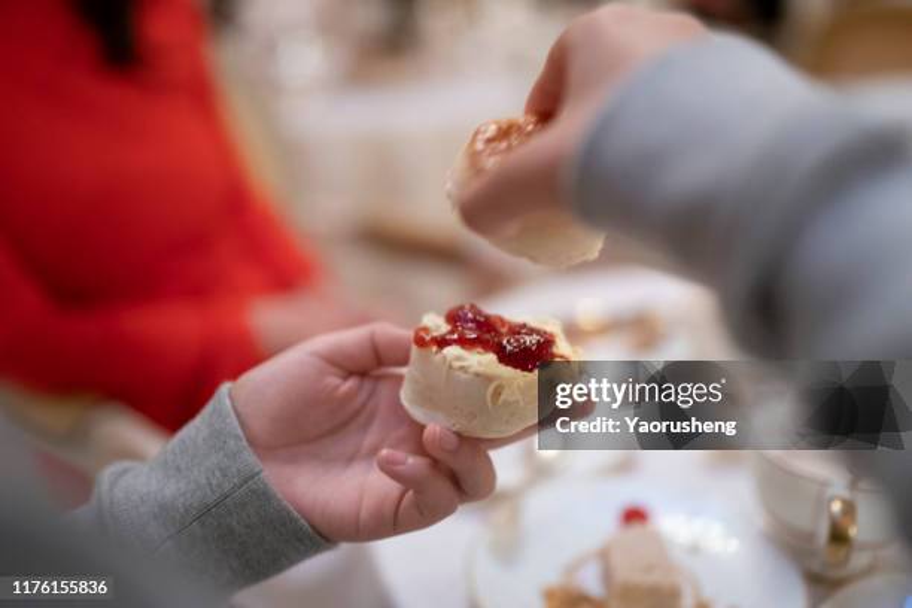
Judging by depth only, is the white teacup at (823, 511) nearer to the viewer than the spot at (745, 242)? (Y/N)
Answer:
N.
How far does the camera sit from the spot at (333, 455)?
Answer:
~61.8 centimeters.
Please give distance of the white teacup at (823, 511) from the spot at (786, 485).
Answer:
~2.5 centimeters.
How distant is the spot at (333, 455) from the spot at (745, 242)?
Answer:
~25.9 centimeters.
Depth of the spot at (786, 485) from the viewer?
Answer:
~66.6 centimeters.
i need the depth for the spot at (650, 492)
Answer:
~74.0 centimeters.
